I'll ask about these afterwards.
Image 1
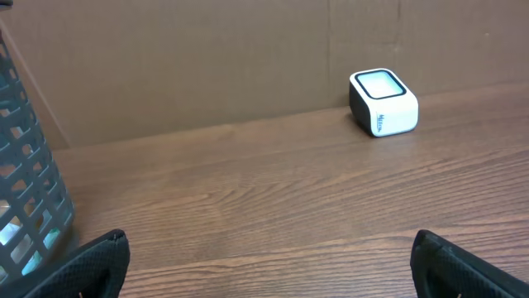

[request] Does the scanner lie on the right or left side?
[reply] Right
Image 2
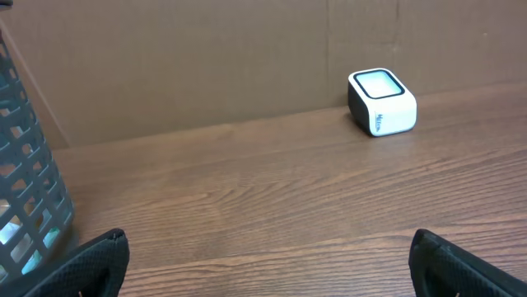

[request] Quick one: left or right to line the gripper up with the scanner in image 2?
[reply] Right
